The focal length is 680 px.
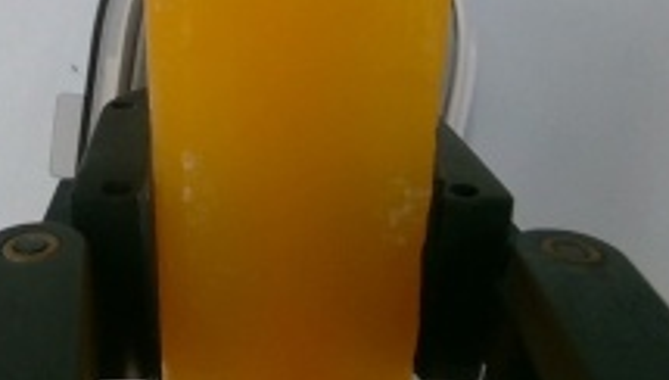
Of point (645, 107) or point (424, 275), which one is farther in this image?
point (645, 107)

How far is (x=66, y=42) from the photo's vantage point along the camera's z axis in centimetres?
20.8

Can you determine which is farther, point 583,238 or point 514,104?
point 514,104

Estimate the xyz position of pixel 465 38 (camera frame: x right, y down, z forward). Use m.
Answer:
(0.037, -0.044, 0.203)

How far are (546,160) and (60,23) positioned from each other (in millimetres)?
156

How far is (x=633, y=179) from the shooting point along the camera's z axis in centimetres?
20.9

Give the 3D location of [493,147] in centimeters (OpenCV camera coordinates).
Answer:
(4.5, -1.3, 20.9)

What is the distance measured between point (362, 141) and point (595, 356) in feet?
0.10

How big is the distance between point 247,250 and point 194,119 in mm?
17

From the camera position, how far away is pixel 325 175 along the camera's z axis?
0.08 m

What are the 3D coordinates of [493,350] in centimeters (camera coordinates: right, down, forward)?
(1.9, 2.0, 8.8)

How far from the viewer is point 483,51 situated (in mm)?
205

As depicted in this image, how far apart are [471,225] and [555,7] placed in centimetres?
13.7

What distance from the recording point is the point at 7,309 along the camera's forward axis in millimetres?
63

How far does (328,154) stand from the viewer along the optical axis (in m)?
0.08

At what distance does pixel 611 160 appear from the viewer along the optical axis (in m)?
0.21

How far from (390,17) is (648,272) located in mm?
167

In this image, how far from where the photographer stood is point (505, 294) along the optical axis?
8.6cm

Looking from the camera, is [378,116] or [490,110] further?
[490,110]

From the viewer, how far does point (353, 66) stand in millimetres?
75
